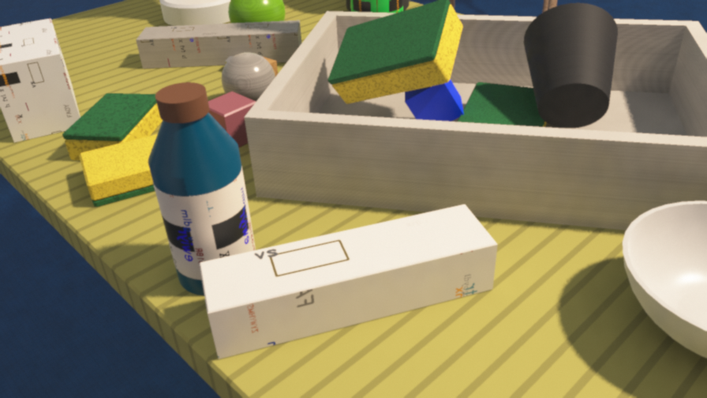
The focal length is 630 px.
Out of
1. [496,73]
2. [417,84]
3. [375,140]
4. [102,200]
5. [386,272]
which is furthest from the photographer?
[496,73]

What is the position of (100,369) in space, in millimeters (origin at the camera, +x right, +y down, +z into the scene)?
(-523, 352, 1304)

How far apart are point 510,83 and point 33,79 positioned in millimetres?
487

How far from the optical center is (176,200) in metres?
0.390

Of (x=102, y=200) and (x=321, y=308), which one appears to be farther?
(x=102, y=200)

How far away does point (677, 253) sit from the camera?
0.423 metres

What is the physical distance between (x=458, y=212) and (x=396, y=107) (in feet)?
0.815

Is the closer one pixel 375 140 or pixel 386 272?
pixel 386 272

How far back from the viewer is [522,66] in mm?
674

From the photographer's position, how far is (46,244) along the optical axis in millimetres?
1667

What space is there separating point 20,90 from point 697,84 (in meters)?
0.633

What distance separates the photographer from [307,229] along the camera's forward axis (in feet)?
1.617

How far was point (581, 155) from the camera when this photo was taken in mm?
448

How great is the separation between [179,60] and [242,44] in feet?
0.269

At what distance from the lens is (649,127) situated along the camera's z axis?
59.8cm

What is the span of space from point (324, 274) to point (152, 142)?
10.45 inches

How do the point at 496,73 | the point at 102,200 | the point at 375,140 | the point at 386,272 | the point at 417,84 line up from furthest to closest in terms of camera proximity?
1. the point at 496,73
2. the point at 417,84
3. the point at 102,200
4. the point at 375,140
5. the point at 386,272

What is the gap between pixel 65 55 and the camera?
0.832m

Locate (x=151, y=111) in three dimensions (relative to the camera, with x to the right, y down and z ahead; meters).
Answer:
(-0.202, -0.087, 0.632)

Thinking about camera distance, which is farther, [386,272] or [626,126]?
[626,126]

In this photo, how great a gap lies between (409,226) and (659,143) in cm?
18.1

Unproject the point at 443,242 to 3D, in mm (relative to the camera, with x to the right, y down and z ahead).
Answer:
(58, 28, 408)

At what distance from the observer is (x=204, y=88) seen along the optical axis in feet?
1.255
